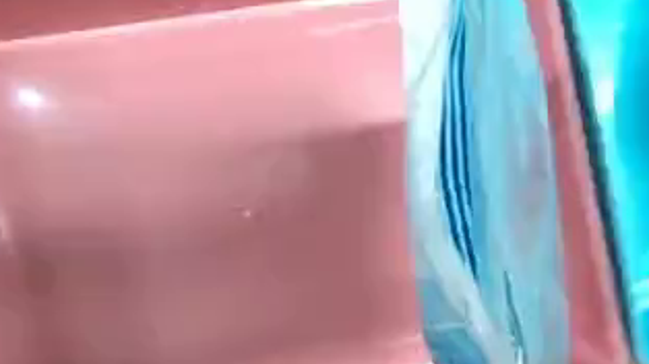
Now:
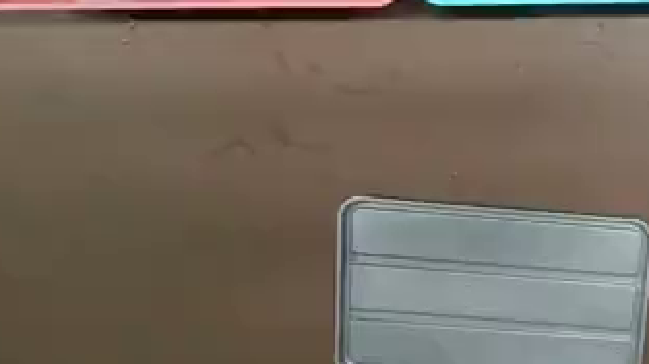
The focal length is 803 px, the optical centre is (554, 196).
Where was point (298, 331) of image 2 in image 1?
out of view
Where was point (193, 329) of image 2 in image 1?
out of view
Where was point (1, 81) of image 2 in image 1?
out of view
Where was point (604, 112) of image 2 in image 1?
out of view
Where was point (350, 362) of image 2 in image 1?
out of view
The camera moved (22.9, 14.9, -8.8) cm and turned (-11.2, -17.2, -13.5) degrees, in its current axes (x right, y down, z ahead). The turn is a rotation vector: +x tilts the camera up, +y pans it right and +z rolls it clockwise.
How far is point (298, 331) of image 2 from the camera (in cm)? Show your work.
Same point in image 1: out of view, so can't triangulate
Depth ≈ 62.6 cm
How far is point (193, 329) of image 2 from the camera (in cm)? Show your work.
Same point in image 1: out of view, so can't triangulate
Depth ≈ 62.8 cm
